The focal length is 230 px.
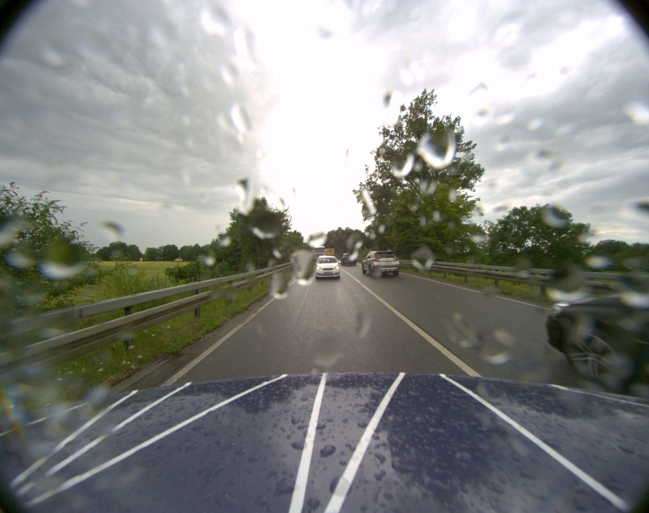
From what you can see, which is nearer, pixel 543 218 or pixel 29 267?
pixel 29 267

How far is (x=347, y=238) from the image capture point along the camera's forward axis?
7813 centimetres

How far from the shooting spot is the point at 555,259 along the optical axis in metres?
28.5

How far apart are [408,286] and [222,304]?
824cm

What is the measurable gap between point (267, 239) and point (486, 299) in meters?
23.2

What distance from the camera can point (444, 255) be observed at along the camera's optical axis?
2258 centimetres

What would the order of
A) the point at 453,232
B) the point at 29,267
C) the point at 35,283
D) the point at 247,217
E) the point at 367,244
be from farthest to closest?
the point at 367,244, the point at 247,217, the point at 453,232, the point at 35,283, the point at 29,267

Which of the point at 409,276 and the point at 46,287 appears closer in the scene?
the point at 46,287

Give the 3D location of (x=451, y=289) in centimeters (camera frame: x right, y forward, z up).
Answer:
(533, 969, -132)

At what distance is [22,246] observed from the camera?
3978 millimetres

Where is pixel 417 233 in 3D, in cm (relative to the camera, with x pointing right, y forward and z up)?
(937, 2335, 265)

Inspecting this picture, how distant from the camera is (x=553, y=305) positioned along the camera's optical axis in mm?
6739

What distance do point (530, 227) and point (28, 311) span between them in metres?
40.3

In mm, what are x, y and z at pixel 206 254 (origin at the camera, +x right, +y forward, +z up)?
(-17726, 33917, 618)

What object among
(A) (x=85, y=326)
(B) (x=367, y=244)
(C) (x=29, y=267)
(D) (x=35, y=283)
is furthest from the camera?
(B) (x=367, y=244)

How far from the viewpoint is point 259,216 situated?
2465 centimetres

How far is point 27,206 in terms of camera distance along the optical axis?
3939 mm

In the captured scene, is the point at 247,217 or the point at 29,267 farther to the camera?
the point at 247,217

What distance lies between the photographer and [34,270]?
4.08 metres

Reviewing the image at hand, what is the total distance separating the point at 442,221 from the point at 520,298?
14837 millimetres

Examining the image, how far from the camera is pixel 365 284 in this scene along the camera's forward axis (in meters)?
12.2

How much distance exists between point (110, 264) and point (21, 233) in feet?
8.57

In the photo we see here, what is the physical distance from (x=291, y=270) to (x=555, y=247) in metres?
31.1
